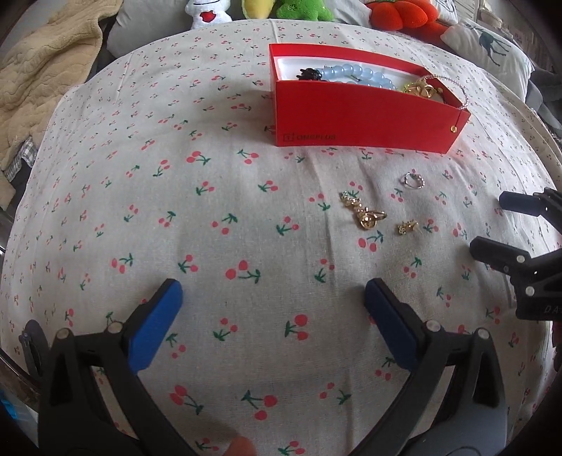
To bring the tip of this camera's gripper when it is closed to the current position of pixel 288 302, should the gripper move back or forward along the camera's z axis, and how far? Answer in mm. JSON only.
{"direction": "back", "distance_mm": 30}

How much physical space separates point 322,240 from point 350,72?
0.15 meters

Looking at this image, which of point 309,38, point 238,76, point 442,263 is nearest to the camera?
point 442,263

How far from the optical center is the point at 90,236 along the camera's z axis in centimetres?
12.1

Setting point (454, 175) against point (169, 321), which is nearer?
point (169, 321)

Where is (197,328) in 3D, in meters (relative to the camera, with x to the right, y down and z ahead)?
(-0.037, 0.053, 0.094)

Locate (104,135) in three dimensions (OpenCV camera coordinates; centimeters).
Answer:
(-20.4, -10.6, 19.2)

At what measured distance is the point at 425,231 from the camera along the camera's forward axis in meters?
0.12

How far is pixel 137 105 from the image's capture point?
21.5 centimetres

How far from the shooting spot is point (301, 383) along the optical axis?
0.08 m

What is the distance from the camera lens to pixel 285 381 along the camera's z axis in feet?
0.26

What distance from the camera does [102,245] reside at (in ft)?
0.38

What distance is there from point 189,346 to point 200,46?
1.366 feet

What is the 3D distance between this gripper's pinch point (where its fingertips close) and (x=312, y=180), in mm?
68

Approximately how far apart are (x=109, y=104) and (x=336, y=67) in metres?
0.38

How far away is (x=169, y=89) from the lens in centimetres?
21.8

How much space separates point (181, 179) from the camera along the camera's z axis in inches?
5.42

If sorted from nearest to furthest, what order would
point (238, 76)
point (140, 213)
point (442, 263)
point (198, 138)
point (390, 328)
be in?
point (390, 328)
point (442, 263)
point (140, 213)
point (198, 138)
point (238, 76)

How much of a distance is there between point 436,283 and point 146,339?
5.96 inches

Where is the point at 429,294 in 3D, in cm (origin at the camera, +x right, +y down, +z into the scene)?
(9.2, 4.2, 9.6)

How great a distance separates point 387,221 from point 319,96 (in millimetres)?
90

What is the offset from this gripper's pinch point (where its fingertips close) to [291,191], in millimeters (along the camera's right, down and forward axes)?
(13, -53, 2)

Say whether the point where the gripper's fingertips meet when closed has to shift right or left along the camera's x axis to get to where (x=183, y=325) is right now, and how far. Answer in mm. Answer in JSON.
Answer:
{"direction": "left", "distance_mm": 44}

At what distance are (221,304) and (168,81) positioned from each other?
29.9 centimetres

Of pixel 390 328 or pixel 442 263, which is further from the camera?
pixel 442 263

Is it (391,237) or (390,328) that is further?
(391,237)

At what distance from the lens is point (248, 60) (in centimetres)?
24.5
